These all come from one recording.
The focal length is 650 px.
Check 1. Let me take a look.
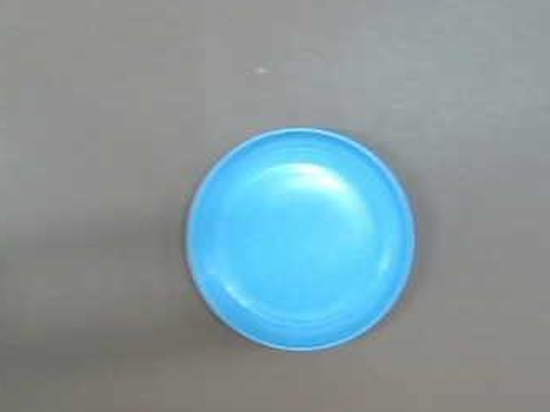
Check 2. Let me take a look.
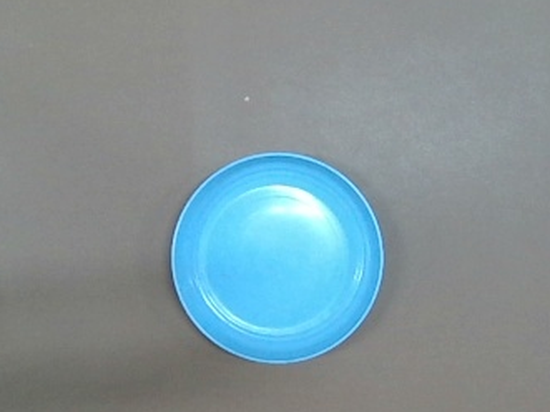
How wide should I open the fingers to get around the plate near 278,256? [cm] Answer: 19.8
